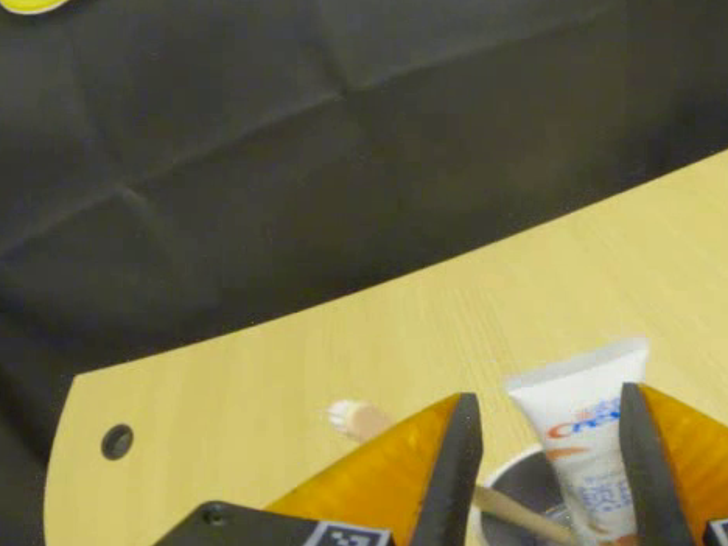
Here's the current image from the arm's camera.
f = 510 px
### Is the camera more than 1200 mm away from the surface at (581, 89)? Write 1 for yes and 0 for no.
0

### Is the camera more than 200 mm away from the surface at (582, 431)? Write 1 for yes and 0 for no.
0

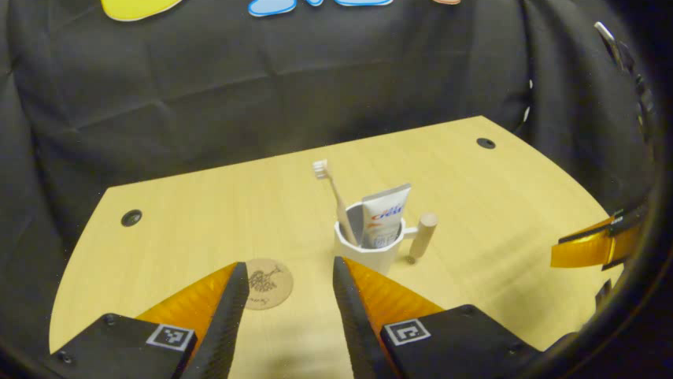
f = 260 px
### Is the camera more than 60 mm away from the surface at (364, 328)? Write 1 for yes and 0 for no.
1

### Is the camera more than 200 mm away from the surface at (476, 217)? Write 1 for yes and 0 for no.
1

